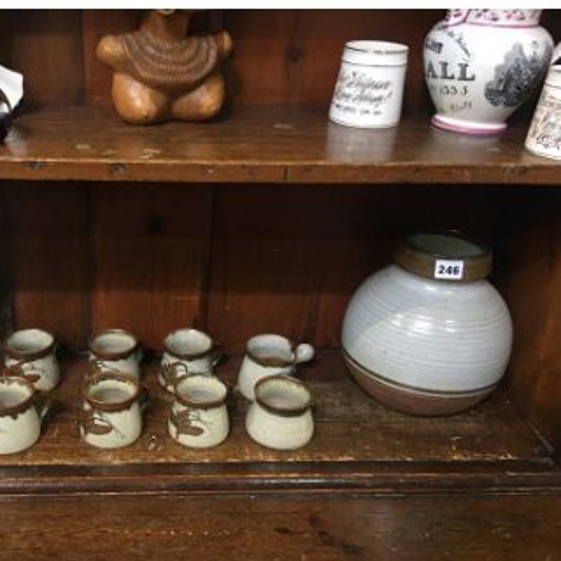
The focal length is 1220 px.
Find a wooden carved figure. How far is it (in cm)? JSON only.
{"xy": [165, 71], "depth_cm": 134.4}
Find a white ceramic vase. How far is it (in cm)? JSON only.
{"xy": [430, 326], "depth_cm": 144.3}
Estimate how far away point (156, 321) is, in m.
1.611
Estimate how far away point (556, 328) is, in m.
1.435
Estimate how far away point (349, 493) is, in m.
1.408
